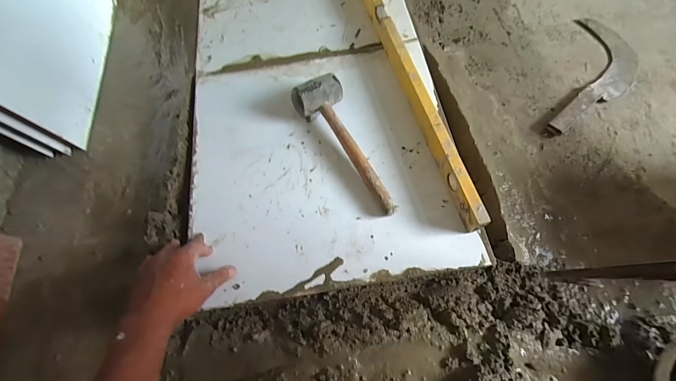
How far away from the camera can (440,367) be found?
1.468 feet

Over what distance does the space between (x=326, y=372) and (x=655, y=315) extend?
0.507 m

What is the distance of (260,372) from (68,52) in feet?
2.499

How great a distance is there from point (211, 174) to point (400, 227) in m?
0.355

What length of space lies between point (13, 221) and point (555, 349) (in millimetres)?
948

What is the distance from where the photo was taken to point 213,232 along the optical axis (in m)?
0.541

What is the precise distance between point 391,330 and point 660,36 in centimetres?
87.8

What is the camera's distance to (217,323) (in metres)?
0.497

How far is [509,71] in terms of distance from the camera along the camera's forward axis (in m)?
0.700

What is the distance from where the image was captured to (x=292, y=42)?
28.10 inches

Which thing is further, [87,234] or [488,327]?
[87,234]

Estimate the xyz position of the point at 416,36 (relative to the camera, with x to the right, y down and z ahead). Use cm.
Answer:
(17.5, -34.1, 70.8)

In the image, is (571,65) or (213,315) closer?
(213,315)

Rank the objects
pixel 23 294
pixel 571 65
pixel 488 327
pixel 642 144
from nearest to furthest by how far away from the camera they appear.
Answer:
pixel 488 327 → pixel 23 294 → pixel 642 144 → pixel 571 65

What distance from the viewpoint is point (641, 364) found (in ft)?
1.525

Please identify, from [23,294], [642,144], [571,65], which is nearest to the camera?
[23,294]

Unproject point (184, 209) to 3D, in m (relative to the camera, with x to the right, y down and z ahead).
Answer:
(-0.277, 0.034, 0.574)

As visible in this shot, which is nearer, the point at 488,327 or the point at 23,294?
the point at 488,327

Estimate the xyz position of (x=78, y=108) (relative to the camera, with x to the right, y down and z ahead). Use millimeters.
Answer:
(-548, -172, 673)

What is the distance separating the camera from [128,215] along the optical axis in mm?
598

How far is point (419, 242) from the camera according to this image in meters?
0.523

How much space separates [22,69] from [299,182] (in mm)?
553

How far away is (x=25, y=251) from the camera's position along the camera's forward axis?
587mm
